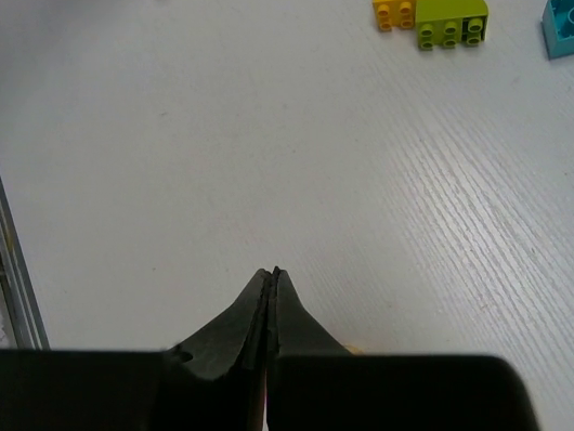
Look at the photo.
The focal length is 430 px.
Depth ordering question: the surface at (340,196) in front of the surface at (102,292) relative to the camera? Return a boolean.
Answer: True
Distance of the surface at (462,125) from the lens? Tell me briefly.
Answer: Depth: 30.7cm.
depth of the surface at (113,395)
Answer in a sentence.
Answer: It's 3.1cm away.
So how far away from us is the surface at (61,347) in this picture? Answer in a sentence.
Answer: I'd say 39.2cm.
